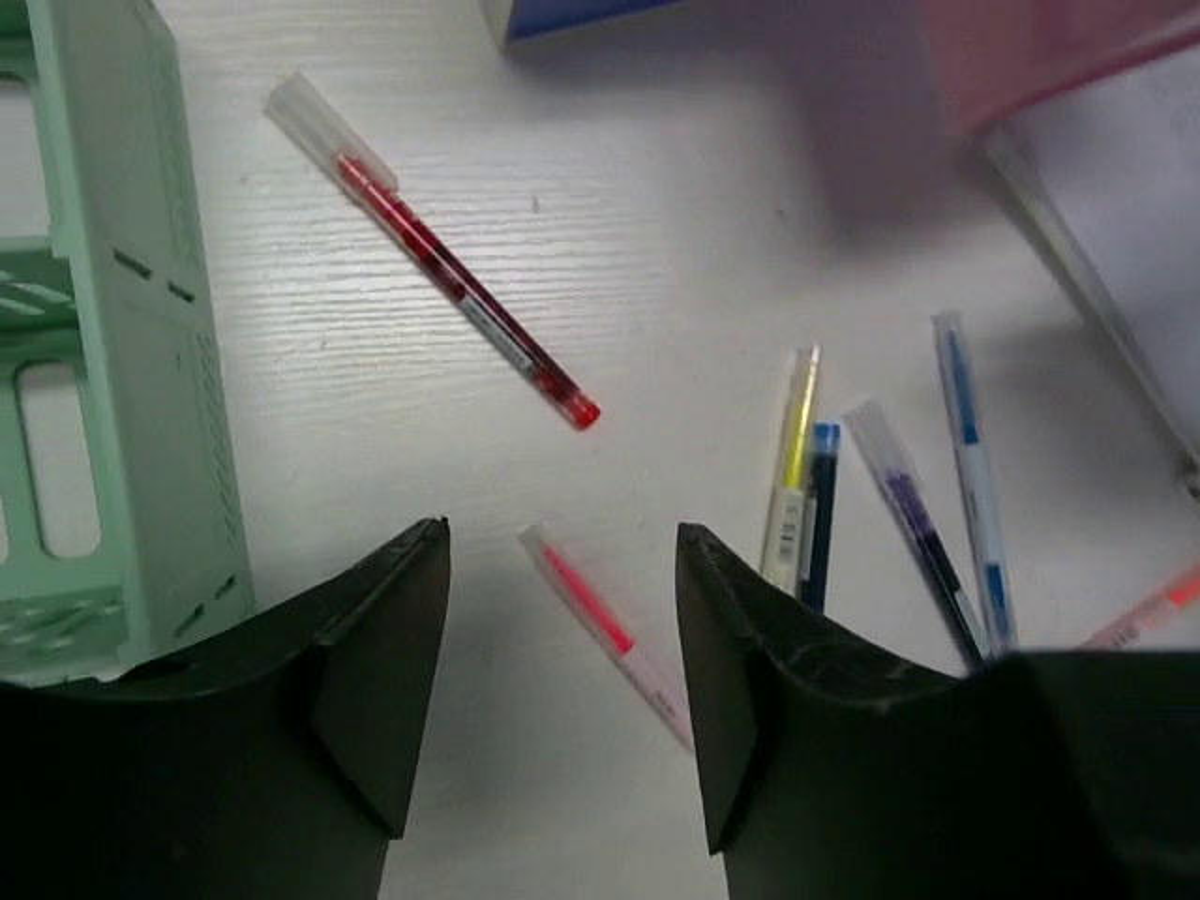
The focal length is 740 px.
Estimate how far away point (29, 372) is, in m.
0.210
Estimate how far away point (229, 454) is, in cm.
22.3
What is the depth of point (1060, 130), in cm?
29.3
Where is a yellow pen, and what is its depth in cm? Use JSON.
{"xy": [797, 450], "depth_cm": 26.7}
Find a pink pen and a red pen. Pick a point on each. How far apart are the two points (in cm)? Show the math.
Pink pen: at (610, 630), depth ≈ 25.3 cm
Red pen: at (443, 282), depth ≈ 23.5 cm
Offset in the image plane ≈ 12.7 cm
Depth offset = 25.3 - 23.5 = 1.8 cm
Distance = √(offset in the image plane² + depth offset²) = √(12.7² + 1.8²) = 12.8 cm
